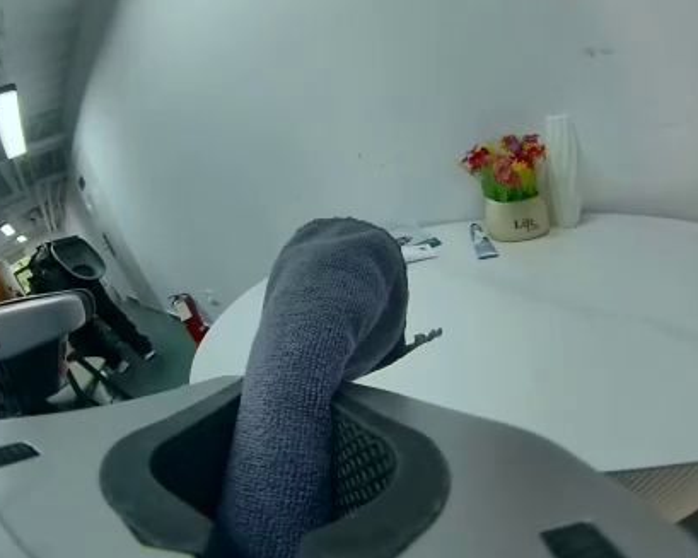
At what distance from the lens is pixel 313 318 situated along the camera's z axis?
0.093 m

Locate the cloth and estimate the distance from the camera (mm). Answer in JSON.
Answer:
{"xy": [316, 369], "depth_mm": 85}

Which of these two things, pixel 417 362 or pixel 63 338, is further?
pixel 417 362

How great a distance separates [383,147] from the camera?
61.0 cm

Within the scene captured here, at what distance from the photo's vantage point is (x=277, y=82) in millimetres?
596

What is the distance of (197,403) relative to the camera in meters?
0.070

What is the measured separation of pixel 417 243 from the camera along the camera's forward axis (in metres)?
0.604

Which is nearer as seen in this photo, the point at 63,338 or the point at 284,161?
the point at 63,338

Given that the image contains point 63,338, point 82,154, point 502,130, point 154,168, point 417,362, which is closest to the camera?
point 63,338

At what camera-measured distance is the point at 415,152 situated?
58.8 cm

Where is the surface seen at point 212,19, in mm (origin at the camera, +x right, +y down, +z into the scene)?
(-381, -838, 513)

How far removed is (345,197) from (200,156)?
67.4 cm

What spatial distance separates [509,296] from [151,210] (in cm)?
186.7

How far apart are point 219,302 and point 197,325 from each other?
39.7 cm

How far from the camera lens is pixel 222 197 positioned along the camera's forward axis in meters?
0.961

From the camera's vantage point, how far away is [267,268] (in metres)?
1.079

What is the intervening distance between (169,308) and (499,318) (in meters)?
2.623

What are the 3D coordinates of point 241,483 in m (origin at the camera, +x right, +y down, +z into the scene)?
(-0.031, 0.070, 0.070)
